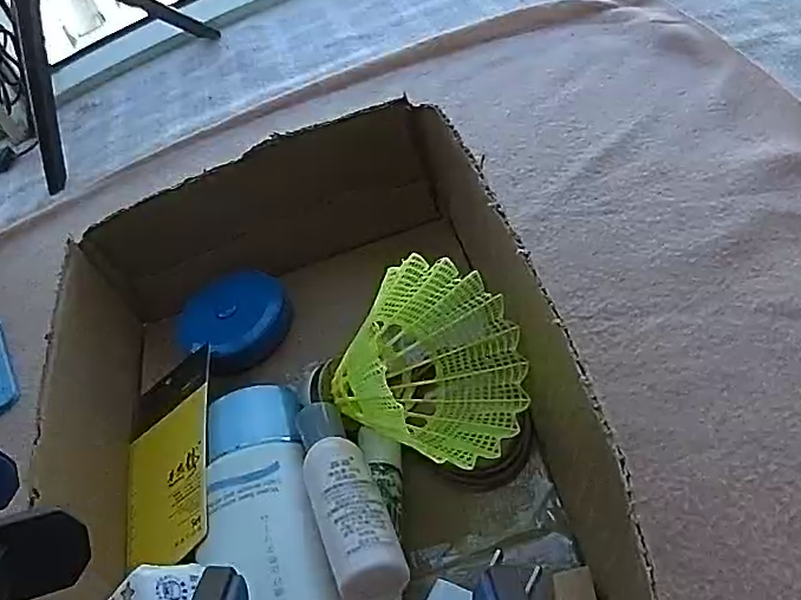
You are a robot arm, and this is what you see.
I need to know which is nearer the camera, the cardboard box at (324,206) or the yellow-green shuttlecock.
yellow-green shuttlecock
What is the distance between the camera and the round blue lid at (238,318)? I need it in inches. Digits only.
11.6
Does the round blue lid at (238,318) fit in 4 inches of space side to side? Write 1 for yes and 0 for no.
1
